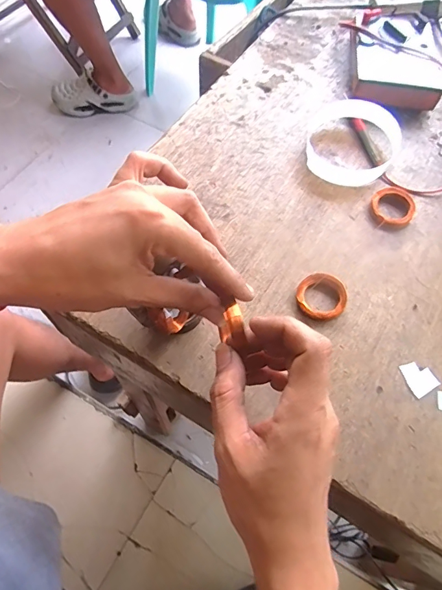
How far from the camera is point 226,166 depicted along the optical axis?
0.446 m

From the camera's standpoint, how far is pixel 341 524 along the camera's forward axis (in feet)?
2.773

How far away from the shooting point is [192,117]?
0.478 meters

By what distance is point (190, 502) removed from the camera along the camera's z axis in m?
0.736

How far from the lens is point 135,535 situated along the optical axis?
27.79 inches

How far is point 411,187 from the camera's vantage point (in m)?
0.441

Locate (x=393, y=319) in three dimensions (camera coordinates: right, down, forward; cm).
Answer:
(15.5, 2.3, 36.6)

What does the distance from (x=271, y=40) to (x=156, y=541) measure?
0.809 m

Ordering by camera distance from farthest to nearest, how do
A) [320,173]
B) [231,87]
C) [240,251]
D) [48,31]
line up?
[48,31] > [231,87] > [320,173] > [240,251]

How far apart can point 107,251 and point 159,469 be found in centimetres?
63.8

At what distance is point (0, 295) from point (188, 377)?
0.159 m

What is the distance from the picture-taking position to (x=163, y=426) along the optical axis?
2.674 ft

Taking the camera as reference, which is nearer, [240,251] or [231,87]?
[240,251]

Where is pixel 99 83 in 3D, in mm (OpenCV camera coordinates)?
(-414, -719, 1385)

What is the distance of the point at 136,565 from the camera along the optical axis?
686mm

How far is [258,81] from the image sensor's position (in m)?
0.514

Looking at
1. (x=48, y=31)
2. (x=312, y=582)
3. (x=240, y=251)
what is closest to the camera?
(x=312, y=582)

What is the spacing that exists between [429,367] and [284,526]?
0.664 ft

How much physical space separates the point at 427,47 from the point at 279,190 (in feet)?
0.955

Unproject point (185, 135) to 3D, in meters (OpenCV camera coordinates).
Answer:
(-0.040, -0.183, 0.464)

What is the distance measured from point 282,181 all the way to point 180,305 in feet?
0.770

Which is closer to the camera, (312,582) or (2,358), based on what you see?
(312,582)

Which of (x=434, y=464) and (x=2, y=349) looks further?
(x=2, y=349)
